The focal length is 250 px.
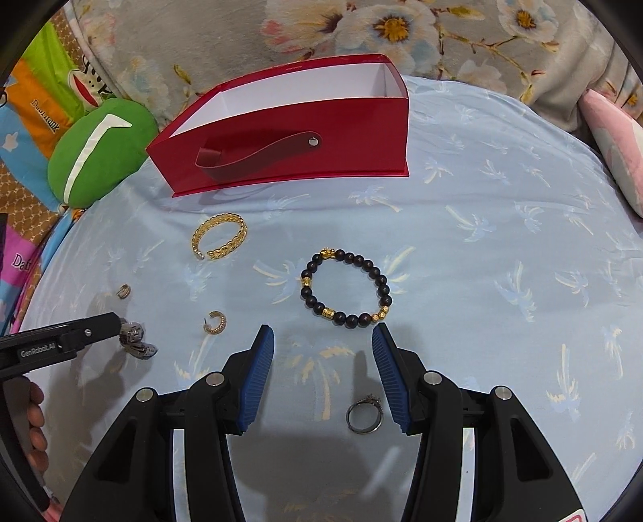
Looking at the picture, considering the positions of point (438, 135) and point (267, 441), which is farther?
point (438, 135)

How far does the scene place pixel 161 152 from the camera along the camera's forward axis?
245 mm

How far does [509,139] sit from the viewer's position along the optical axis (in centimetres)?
28.8

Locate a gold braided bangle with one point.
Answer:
(219, 237)

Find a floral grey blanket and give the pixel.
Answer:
[362,28]

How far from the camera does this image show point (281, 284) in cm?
18.5

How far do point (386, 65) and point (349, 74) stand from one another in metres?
0.07

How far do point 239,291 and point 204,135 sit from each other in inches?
7.30

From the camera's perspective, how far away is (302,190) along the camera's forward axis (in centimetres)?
25.5

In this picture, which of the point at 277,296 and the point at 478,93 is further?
the point at 478,93

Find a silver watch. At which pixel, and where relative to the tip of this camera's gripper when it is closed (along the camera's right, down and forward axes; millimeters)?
(136, 342), offset (-161, 25, 34)

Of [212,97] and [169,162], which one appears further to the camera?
[212,97]

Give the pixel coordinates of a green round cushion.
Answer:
(100, 148)

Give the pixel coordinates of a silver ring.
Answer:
(364, 415)

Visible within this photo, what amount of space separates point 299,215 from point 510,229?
203 millimetres

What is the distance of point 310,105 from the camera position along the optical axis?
194 mm

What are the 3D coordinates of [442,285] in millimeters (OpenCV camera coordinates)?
(85, 11, 163)

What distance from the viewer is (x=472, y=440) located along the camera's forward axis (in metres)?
0.10

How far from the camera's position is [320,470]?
10.4 cm

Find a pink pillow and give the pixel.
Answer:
[614,136]

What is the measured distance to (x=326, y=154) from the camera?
0.24 meters

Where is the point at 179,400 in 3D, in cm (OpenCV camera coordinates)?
(-5.1, 4.6, 6.9)

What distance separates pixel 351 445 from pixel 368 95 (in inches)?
19.33
